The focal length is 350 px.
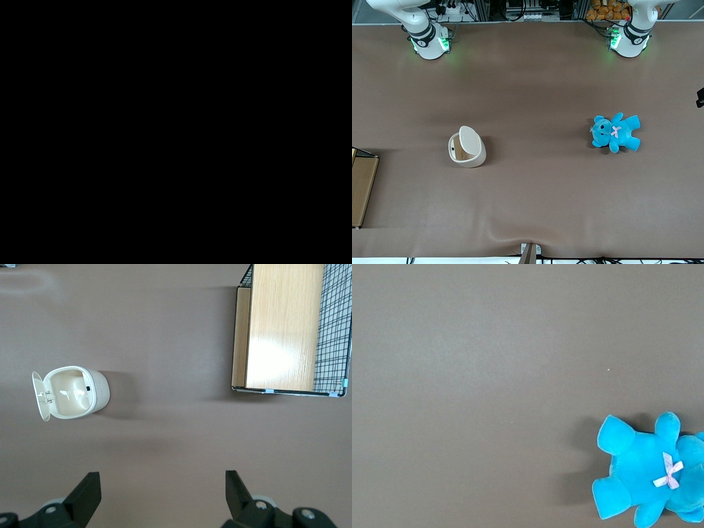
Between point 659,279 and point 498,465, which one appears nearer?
point 659,279

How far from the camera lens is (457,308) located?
54.8 cm

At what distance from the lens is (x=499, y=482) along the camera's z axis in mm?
556

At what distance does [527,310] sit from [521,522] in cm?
33.5

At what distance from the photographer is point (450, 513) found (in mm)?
571

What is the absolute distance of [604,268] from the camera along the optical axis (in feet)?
1.679

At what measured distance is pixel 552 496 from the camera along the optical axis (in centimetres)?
54.5

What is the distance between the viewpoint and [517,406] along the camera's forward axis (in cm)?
54.4

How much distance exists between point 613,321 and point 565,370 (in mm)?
99

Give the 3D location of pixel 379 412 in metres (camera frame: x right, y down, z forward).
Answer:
(-0.234, 0.027, 0.575)

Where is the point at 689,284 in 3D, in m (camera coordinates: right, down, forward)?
(0.232, -0.161, 0.496)

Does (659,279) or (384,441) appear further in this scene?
(384,441)

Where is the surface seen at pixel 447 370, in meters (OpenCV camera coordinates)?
(-0.122, -0.038, 0.555)

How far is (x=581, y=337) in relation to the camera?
523mm

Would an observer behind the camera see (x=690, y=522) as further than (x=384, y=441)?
No

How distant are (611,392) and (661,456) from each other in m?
0.121

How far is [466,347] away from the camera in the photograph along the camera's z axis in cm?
54.8

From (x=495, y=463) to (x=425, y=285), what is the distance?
0.944 ft

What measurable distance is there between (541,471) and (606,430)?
13.0cm

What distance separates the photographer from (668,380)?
0.507 metres

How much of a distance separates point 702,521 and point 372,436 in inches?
21.65
